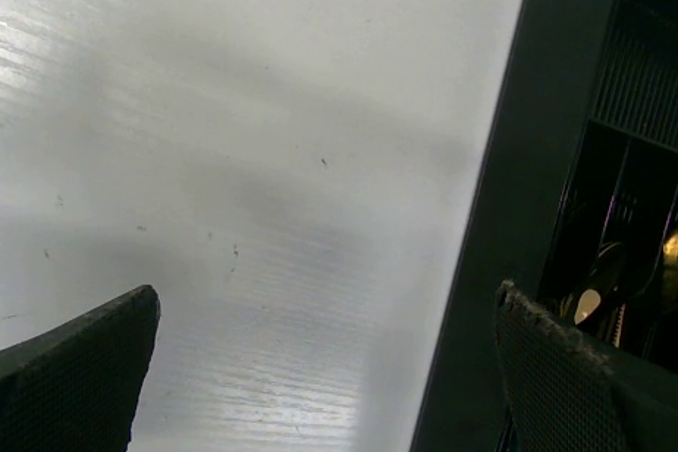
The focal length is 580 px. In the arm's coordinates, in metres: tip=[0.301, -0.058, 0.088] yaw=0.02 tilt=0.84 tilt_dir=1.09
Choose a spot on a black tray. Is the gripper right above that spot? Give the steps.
Black tray: at (655, 126)
Going straight down, the gripper lands at: (234, 244)
Error right in the image ≈ 0.223 m
Error up in the image ≈ 0.046 m
Image right, in the arm's axes = (cos(yaw), sin(yaw)) = (cos(0.02), sin(0.02)) = (1.000, 0.020)
Image up, in the arm's axes = (-sin(yaw), cos(yaw)) = (-0.020, 1.000)
Move = error right × image right + error up × image up = 0.223 × (1.000, 0.020) + 0.046 × (-0.020, 1.000) = (0.222, 0.050) m
New position = tip + move = (0.301, -0.058) + (0.222, 0.050) = (0.523, -0.008) m
Length of the move = √(0.222² + 0.050²) = 0.228 m
Lined up (within 0.02 m)? 0.228 ≥ 0.02, so no
